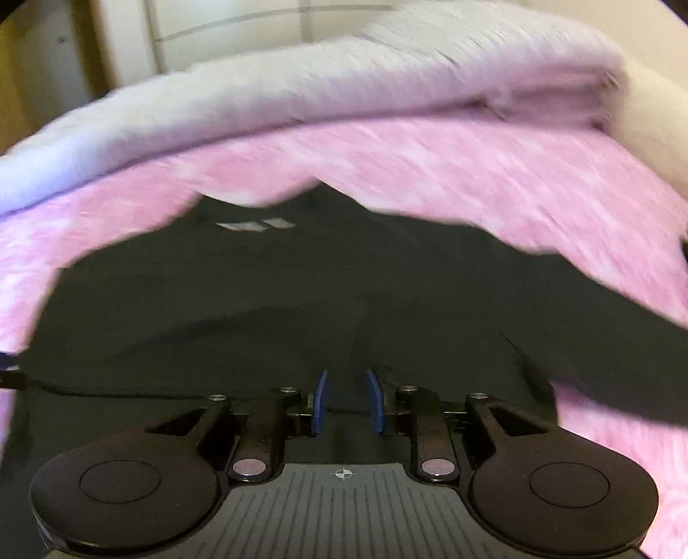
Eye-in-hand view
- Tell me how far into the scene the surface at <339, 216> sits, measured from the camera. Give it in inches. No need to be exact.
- Around 13 in.
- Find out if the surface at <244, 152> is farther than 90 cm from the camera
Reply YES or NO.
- NO
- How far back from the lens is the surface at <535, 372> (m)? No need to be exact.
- Looks like 0.21 m.
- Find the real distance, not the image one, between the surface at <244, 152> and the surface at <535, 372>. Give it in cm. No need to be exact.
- Looks like 50 cm.
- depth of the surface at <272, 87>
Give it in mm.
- It's 444 mm away.
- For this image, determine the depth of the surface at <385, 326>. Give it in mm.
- Maybe 250 mm.
